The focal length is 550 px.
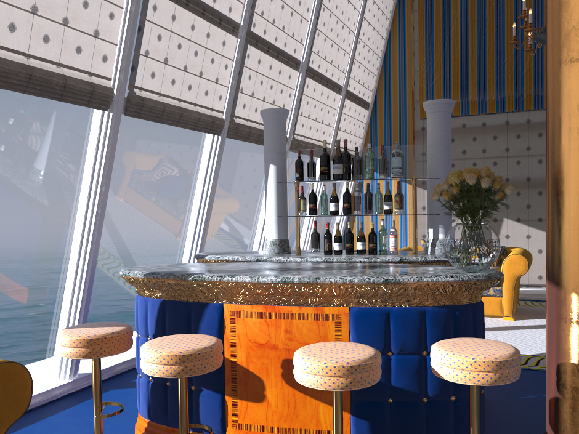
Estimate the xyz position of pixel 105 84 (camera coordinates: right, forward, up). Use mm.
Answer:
(-1319, 3969, 951)

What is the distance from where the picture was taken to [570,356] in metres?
2.63

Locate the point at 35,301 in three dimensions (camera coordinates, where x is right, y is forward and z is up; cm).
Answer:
(-1069, 2326, -356)

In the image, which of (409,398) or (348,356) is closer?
(348,356)

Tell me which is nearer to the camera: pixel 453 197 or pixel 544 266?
pixel 453 197

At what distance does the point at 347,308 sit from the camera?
9.32ft

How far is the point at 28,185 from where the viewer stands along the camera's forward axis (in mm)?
22758

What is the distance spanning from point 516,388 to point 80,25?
4.11 m

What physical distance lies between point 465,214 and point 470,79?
6.38 metres

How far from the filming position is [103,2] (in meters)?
3.80

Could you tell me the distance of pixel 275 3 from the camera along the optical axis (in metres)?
5.81

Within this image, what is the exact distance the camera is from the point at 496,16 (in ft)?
27.8

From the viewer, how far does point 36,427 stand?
364 centimetres

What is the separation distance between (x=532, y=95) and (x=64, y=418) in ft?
25.2

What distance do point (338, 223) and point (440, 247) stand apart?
0.76 metres

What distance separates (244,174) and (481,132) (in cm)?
2109

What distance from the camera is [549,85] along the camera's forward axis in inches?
109

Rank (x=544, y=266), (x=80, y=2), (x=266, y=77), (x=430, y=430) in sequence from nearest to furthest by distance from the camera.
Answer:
(x=430, y=430), (x=80, y=2), (x=266, y=77), (x=544, y=266)

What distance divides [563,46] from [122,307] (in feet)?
83.2

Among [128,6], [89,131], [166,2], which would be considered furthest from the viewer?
[89,131]

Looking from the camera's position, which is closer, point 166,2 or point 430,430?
point 430,430

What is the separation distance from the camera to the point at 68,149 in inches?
939

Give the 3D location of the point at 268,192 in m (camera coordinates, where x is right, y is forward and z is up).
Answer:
(-0.17, 4.28, 0.19)
